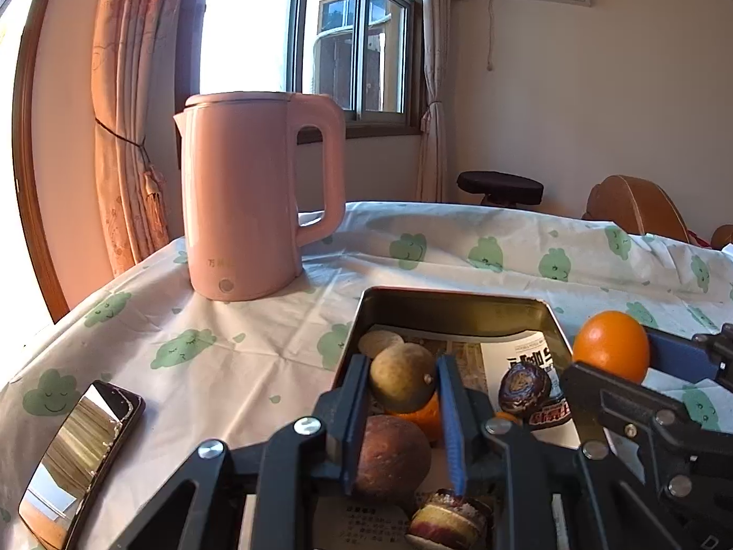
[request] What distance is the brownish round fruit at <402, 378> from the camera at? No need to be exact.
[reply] approximately 10 cm
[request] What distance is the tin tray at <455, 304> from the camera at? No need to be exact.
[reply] approximately 26 cm
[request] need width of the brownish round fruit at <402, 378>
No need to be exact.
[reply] approximately 2 cm
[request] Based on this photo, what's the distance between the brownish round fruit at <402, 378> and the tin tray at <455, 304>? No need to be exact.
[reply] approximately 16 cm
